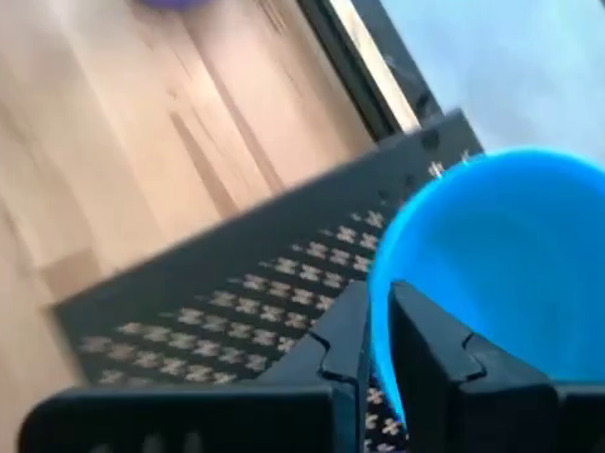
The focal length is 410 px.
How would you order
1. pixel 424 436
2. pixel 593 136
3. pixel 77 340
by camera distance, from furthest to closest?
pixel 593 136 > pixel 77 340 > pixel 424 436

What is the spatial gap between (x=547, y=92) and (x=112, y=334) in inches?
58.10

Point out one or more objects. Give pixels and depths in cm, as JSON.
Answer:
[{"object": "blue bowl", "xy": [551, 272], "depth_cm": 17.3}]

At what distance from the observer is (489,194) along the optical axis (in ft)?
0.530

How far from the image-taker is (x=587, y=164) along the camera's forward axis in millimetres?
146

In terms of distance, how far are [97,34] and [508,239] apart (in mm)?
352

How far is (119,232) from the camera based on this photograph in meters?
0.328

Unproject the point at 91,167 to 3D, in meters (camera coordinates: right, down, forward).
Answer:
(-0.164, -0.046, 0.334)

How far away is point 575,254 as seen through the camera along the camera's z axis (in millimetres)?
166

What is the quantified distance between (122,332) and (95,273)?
15.6 centimetres

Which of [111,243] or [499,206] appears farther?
[111,243]

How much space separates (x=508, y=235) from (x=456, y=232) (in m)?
0.024

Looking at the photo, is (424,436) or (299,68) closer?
(424,436)

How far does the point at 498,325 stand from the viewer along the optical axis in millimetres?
176

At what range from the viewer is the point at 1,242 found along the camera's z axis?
32.4cm

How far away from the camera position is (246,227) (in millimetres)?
196

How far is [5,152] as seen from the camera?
0.333 meters

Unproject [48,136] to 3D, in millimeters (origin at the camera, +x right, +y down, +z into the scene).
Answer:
(-196, -70, 336)
